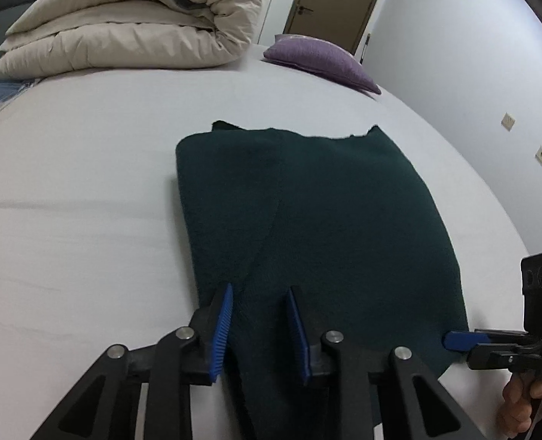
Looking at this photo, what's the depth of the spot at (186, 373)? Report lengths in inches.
2.4
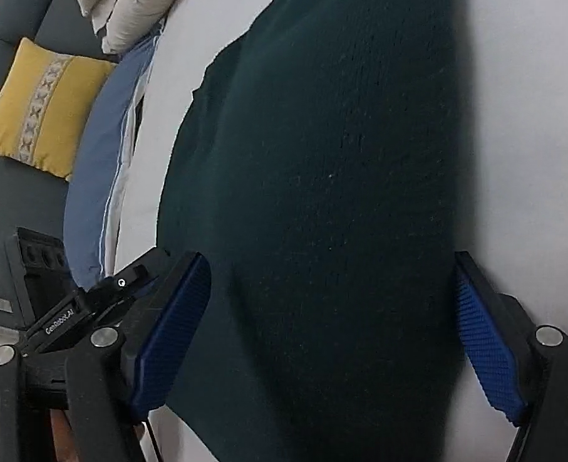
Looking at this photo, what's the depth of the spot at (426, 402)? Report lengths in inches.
4.5
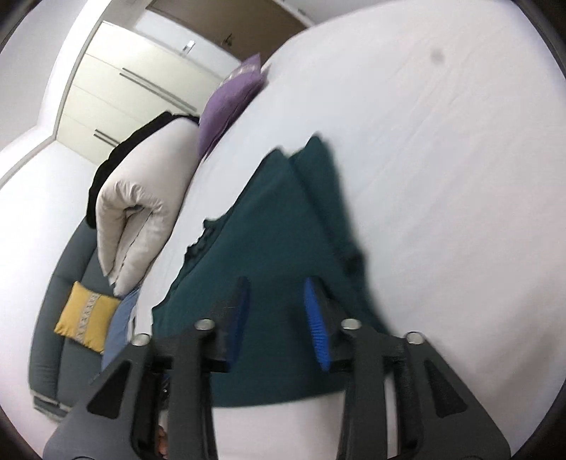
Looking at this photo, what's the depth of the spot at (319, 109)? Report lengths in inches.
9.6
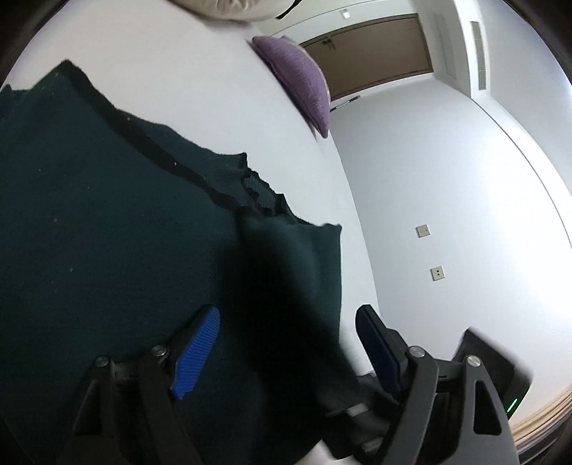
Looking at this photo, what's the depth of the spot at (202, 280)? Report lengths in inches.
5.4
